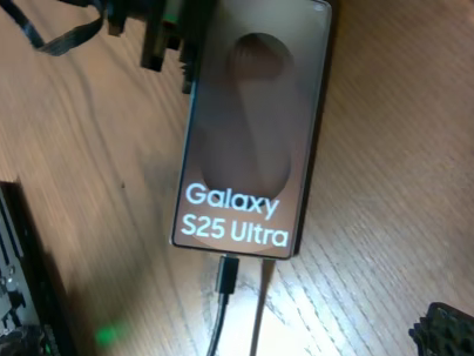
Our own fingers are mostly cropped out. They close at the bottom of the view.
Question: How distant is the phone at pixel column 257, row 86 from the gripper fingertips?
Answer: 17.2 cm

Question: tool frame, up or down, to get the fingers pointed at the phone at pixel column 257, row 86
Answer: up

